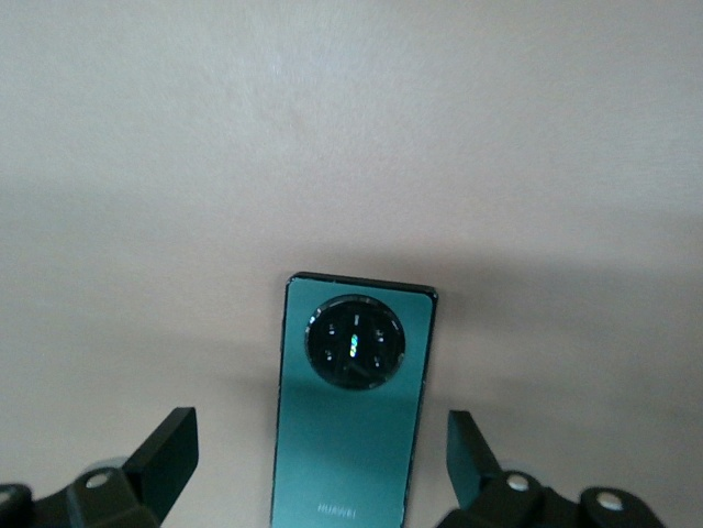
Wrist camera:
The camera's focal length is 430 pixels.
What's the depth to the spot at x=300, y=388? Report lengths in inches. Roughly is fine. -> about 8in
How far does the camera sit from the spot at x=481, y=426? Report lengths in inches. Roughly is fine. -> about 9in
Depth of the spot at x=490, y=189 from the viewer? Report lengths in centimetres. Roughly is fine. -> about 20cm
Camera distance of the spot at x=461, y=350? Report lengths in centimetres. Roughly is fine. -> about 21cm
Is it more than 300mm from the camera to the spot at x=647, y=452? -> nope
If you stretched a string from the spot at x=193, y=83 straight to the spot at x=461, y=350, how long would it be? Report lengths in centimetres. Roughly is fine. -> about 18cm
